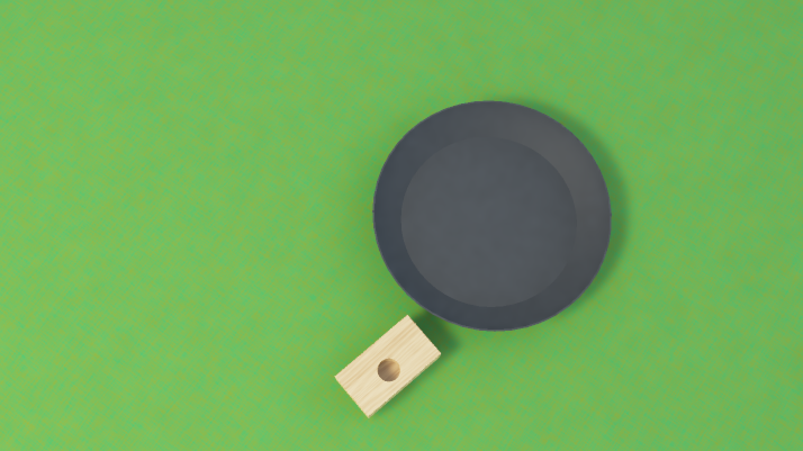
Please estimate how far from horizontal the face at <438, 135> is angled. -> 44°
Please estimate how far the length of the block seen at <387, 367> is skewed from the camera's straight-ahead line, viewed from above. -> 45°
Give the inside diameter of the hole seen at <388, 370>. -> 0.019 m
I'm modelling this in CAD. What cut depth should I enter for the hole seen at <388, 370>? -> 0.017 m
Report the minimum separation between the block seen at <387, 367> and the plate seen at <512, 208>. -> 0.012 m
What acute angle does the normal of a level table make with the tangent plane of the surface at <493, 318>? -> 45°
